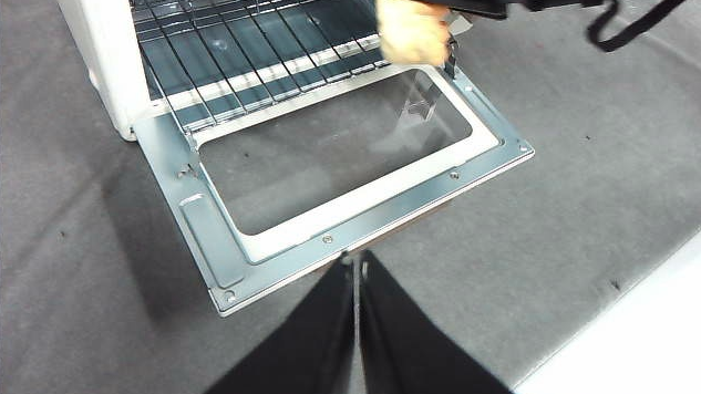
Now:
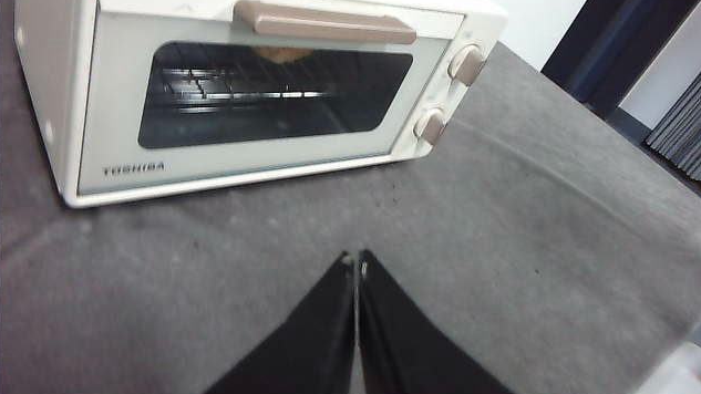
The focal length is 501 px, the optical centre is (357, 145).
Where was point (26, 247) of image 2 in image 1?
[102, 179]
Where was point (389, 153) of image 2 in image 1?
hidden
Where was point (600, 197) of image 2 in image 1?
[674, 41]
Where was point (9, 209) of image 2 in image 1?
[81, 146]
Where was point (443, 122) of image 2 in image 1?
out of view
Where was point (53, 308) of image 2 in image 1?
[135, 229]
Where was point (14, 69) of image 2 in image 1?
[55, 3]
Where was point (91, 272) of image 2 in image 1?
[160, 194]
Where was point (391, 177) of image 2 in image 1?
hidden
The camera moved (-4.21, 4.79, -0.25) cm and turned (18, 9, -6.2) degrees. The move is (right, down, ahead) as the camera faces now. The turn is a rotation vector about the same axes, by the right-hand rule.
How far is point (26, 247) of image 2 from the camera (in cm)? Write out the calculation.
In image 1: (102, 179)
Lens distortion: small
Corrected for the turn = (102, 179) rotated by (-18, -9, 6.2) degrees = (-42, 320)
Disparity in y = 320 - 247 = 73 px
Pixels from centre = 320 - 145 = 175 px
Depth = (focal length * move down - pixels from centre * move ahead) / disparity = (501 * 4.79 - 175 * (-0.25)) / 73 = (2399.79 - (-43.75)) / 73 = 2443.54 / 73 = 33.5 cm
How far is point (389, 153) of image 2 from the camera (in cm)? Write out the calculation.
In image 1: hidden, so can't triangulate
Depth by eye ≈ 52.7 cm
